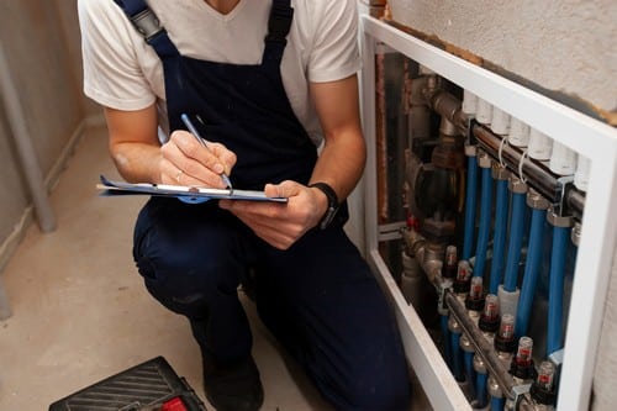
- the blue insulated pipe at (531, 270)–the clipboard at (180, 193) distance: 0.52 m
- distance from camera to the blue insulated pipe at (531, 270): 1.38 m
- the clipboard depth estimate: 1.34 m
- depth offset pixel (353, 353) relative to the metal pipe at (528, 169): 0.38 m
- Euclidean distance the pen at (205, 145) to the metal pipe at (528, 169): 0.48 m
